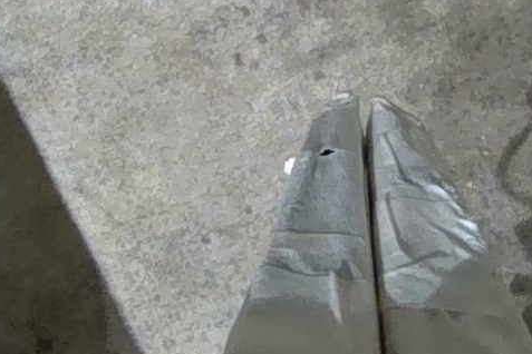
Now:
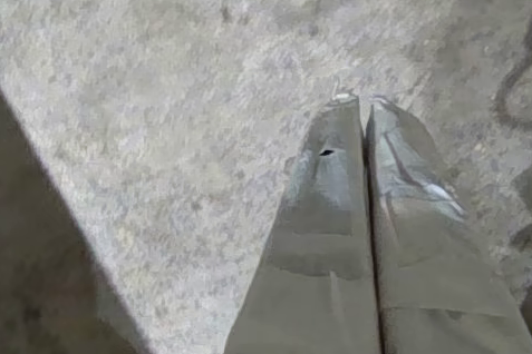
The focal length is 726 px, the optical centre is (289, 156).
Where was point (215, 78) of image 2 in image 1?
[227, 118]
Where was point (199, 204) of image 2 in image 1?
[208, 237]
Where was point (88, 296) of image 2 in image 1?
[99, 328]
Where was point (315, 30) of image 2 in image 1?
[319, 75]
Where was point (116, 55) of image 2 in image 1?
[136, 96]
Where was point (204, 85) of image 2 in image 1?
[217, 124]
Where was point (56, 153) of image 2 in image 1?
[76, 187]
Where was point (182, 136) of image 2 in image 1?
[194, 172]
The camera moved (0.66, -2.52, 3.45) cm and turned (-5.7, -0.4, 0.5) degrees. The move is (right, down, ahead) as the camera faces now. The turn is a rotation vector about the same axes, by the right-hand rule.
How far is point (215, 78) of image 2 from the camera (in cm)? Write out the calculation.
Same point in image 1: (227, 118)
Lens distortion: small
Without the rotation = (227, 118) rotated by (5.7, 0.4, -0.5) degrees = (231, 46)
Parallax in y = 46 - 78 = -32 px
Pixels from centre = 46 - 156 = -110 px
Depth = (focal length * move down - pixels from centre * move ahead) / parallax = (726 * (-2.52) - (-110) * 3.45) / (-32) = (-1829.52 - (-379.5)) / (-32) = -1450.02 / (-32) = 45.3 cm
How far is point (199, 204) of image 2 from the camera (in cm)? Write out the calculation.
Same point in image 1: (208, 237)
Lens distortion: small
Without the rotation = (208, 237) rotated by (5.7, 0.4, -0.5) degrees = (214, 165)
Parallax in y = 165 - 204 = -39 px
Pixels from centre = 165 - 156 = 9 px
Depth = (focal length * move down - pixels from centre * move ahead) / parallax = (726 * (-2.52) - 9 * 3.45) / (-39) = (-1829.52 - 31.05) / (-39) = -1860.57 / (-39) = 47.7 cm
